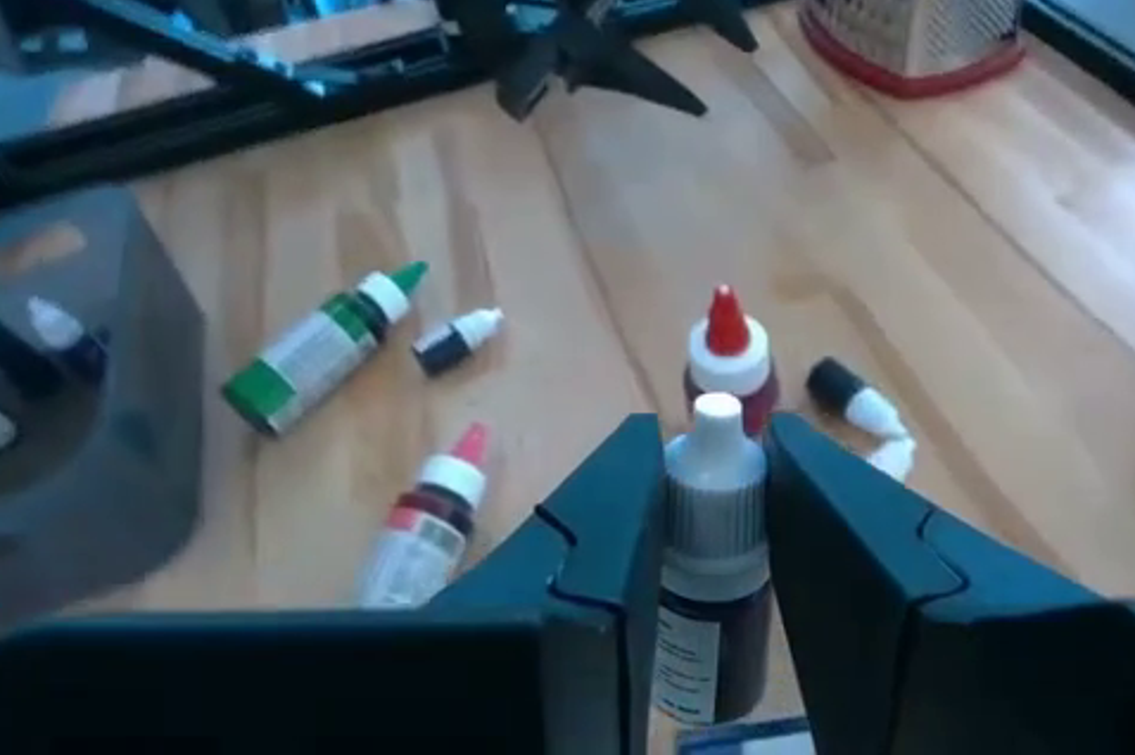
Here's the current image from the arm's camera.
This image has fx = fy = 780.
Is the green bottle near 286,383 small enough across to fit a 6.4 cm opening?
yes
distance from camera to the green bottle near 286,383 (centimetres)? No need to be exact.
approx. 37 cm
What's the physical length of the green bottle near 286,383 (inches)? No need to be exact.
approx. 5 in
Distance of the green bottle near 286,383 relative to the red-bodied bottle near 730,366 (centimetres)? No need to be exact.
approx. 23 cm
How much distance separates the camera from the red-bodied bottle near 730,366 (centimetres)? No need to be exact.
approx. 26 cm
